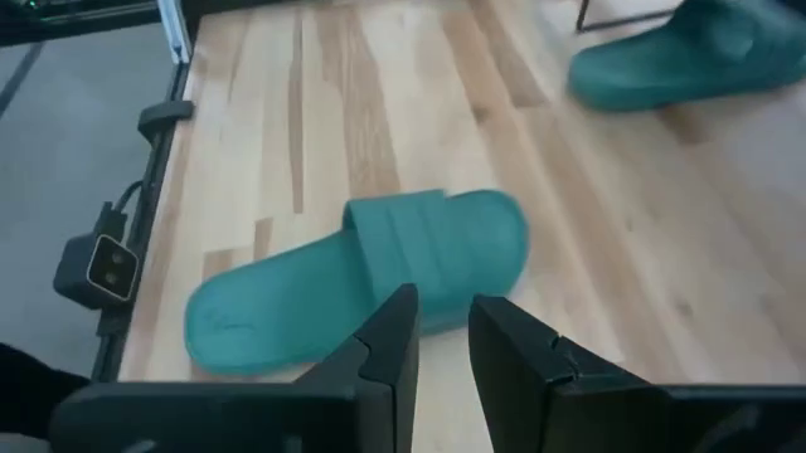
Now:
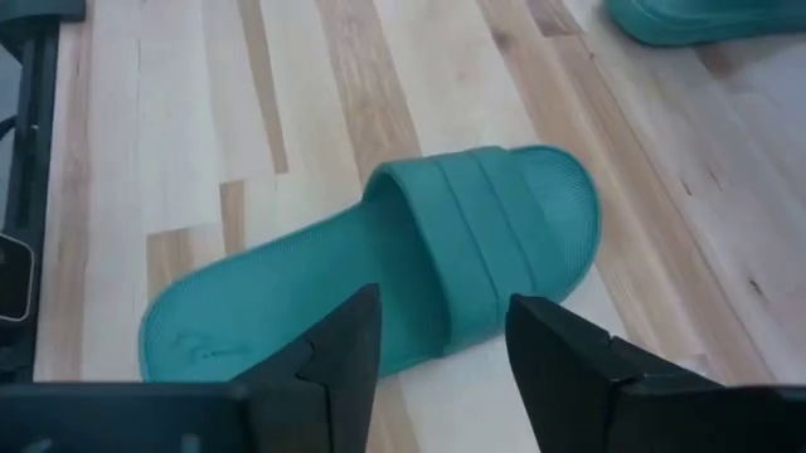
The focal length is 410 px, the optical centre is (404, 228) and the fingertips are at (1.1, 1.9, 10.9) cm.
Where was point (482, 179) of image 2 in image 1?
[417, 213]
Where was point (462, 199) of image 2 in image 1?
[398, 226]
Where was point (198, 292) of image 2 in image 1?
[224, 287]
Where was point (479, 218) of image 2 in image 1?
[408, 240]
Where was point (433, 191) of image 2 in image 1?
[378, 223]
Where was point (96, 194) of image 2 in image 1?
[179, 227]
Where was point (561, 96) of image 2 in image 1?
[521, 153]
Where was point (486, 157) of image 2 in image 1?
[425, 197]
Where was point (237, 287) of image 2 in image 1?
[250, 283]
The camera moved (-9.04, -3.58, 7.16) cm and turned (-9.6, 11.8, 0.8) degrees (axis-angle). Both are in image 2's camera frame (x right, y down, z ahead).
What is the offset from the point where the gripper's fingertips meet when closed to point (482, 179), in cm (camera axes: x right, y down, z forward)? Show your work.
Match in image 1: (417, 213)
Lens distortion: small
With the camera's turn undone = (417, 213) rotated by (9.6, -11.8, -0.8) degrees = (330, 143)
Disparity in x = 330 - 482 = -152 px
Pixels from centre = 330 - 404 = -74 px
Depth = (focal length * move right - pixels from centre * move ahead) / disparity = (410 * (-9.04) - (-74) * 7.16) / (-152) = (-3706.4 - (-529.84)) / (-152) = -3176.56 / (-152) = 20.9 cm
Right of the camera = (x - centre x) * depth / focal length = (482 - 404) * 20.9 / 410 = 4.0 cm
Down from the camera = (y - centre y) * depth / focal length = (179 - 228) * 20.9 / 410 = -2.5 cm
Offset = (right, down, depth) - fingertips = (4.0, -2.5, 20.9) - (1.1, 1.9, 10.9) = (2.9, -4.4, 10.0) cm
Between the fingers? no
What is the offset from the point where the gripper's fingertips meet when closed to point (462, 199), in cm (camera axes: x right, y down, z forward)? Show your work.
Match in image 1: (398, 226)
Lens distortion: small
With the camera's turn undone = (398, 226) rotated by (9.6, -11.8, -0.8) degrees = (311, 156)
Disparity in x = 311 - 462 = -151 px
Pixels from centre = 311 - 404 = -93 px
Depth = (focal length * move right - pixels from centre * move ahead) / disparity = (410 * (-9.04) - (-93) * 7.16) / (-151) = (-3706.4 - (-665.88)) / (-151) = -3040.52 / (-151) = 20.1 cm
Right of the camera = (x - centre x) * depth / focal length = (462 - 404) * 20.1 / 410 = 2.8 cm
Down from the camera = (y - centre y) * depth / focal length = (199 - 228) * 20.1 / 410 = -1.4 cm
Offset = (right, down, depth) - fingertips = (2.8, -1.4, 20.1) - (1.1, 1.9, 10.9) = (1.7, -3.3, 9.2) cm
Between the fingers? no
